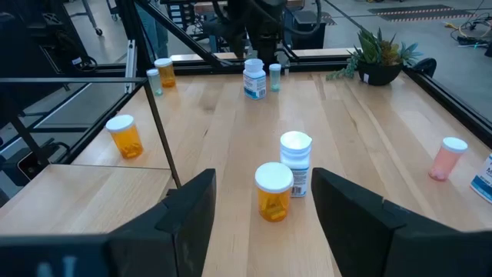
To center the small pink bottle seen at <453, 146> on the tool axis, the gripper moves 10 inches right and 3 inches down.
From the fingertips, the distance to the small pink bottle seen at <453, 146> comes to 13 inches.
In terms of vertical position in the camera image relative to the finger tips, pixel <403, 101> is further up.
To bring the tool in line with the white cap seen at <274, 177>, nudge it right.
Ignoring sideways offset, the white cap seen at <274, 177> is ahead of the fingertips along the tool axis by 6 inches.
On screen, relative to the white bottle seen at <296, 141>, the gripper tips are lower.
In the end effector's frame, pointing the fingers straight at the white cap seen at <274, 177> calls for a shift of 1 inch right and 4 inches down.
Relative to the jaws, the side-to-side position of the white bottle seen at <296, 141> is 2 inches right.
